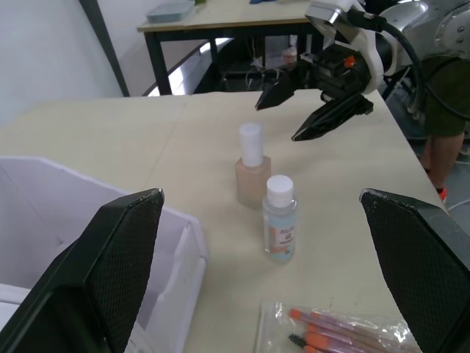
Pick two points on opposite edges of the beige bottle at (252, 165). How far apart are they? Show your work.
Physical size ≈ 4.1 cm
Edges: (236, 165), (270, 165)
Apparent size = 270 − 236 = 34 px
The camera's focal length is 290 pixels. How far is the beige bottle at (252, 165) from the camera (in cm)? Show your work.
Distance = focal length × physical size / apparent size = 290 × 4.1 / 34 = 35.0 cm
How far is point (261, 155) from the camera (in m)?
0.331
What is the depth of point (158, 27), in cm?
110.3
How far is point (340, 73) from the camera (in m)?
0.296
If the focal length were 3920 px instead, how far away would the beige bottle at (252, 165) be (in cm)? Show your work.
Distance = focal length × physical size / apparent size = 3920 × 4.1 / 34 = 472.7 cm
